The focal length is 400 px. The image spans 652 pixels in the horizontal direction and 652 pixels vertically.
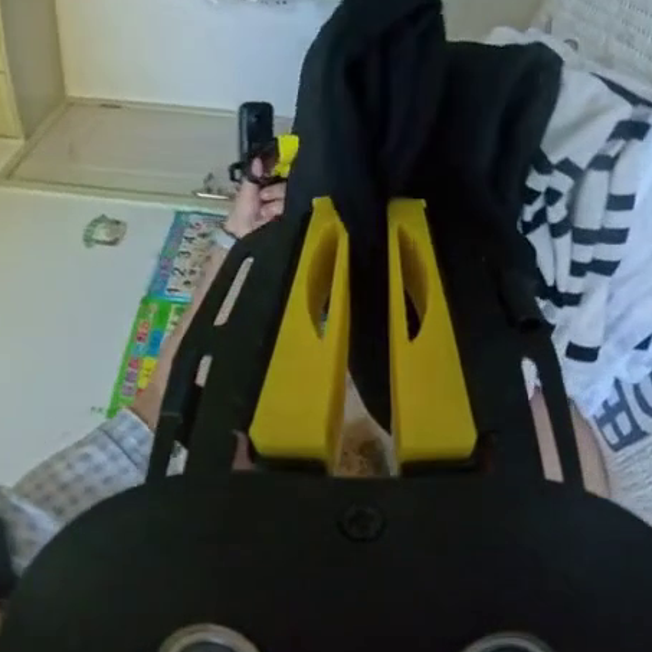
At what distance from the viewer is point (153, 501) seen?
5.6cm

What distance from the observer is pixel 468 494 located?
0.054m

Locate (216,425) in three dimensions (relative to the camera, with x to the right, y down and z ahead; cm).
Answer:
(-1.9, 1.8, 7.0)

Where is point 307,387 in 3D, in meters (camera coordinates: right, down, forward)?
(-0.003, 0.011, 0.074)

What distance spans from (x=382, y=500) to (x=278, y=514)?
0.014 metres

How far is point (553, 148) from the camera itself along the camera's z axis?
0.149 meters

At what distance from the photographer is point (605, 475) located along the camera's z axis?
0.229 m

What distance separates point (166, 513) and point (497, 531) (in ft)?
0.148

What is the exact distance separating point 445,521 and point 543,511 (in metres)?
0.014

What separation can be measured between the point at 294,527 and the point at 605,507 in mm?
44

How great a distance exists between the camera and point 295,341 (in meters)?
0.080

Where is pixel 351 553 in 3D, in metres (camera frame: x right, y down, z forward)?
(0.003, 0.030, 0.051)

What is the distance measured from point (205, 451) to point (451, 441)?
40mm

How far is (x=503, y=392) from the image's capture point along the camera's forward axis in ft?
0.229

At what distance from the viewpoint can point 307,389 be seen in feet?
0.242

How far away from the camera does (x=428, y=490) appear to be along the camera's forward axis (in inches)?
2.18

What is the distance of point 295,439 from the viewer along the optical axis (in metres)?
0.068
